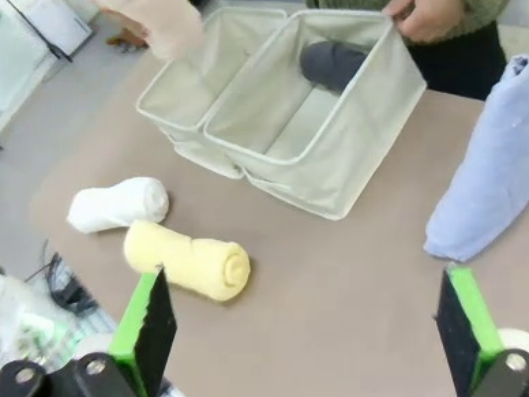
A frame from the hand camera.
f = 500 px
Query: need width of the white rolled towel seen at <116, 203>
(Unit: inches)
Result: 3.1 inches or so.
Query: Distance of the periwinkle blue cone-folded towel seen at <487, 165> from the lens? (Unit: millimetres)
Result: Estimated at 525 millimetres.
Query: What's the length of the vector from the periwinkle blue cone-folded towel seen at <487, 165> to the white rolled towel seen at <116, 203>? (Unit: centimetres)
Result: Best guess: 64.0 centimetres.
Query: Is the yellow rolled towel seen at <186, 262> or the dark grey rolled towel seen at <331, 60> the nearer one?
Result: The yellow rolled towel, by the look of it.
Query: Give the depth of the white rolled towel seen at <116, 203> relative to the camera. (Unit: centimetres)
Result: Around 85.5 centimetres.
